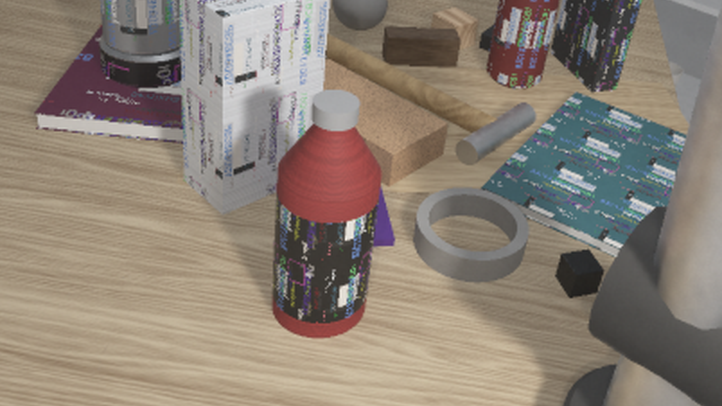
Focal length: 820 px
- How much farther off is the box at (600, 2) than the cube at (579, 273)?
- Roughly 24.7 centimeters.
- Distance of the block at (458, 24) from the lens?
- Roughly 97.6 centimeters.
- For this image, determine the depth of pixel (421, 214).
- Roughly 69.8 centimeters.
